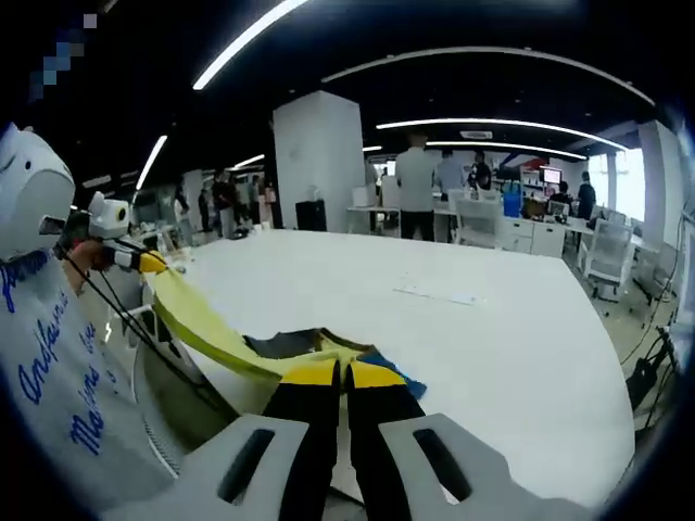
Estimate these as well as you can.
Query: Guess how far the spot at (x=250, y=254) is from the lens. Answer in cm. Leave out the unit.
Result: 127
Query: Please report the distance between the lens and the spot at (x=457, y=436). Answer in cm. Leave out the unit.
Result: 5
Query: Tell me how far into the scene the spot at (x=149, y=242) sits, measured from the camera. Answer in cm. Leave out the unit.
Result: 381
